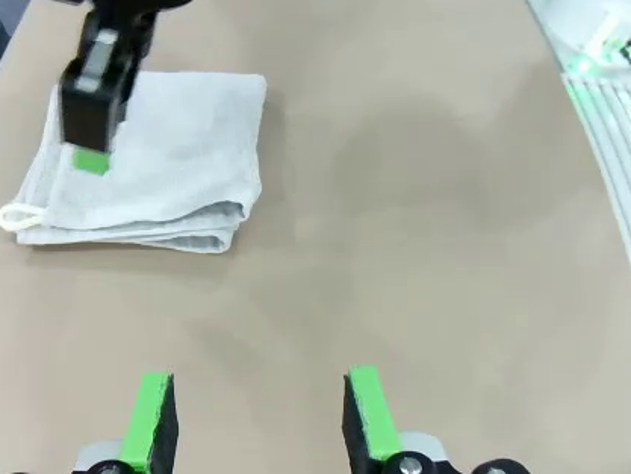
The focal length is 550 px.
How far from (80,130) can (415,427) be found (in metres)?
0.27

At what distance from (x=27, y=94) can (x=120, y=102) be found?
27.5cm

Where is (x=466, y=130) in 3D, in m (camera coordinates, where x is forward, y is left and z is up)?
(0.484, -0.139, 0.096)

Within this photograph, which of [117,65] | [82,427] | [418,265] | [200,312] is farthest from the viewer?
[418,265]

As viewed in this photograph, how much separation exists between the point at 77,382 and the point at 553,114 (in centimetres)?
48.9

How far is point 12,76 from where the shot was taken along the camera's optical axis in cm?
47.8

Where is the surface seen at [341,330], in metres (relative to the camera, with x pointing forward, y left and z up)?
(0.375, -0.018, -0.064)

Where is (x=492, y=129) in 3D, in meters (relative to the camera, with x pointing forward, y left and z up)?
(0.489, -0.166, 0.100)

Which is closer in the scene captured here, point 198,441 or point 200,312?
point 198,441

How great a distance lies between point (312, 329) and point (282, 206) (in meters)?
0.10

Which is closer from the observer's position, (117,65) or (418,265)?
(117,65)

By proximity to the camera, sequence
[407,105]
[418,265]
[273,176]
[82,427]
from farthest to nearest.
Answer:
1. [407,105]
2. [273,176]
3. [418,265]
4. [82,427]

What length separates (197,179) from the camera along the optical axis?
1.403ft

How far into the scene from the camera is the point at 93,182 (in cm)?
41.8

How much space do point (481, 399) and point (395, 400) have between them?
6.3 cm

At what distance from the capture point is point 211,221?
1.331 feet

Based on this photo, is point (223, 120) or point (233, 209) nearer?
point (233, 209)

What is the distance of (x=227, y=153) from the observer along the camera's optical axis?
443 millimetres

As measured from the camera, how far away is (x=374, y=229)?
1.377 ft

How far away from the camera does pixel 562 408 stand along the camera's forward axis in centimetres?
35.8

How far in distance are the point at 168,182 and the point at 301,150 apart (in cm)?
11.3

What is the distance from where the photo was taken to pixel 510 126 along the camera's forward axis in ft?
1.62

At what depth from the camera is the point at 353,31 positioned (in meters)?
0.54
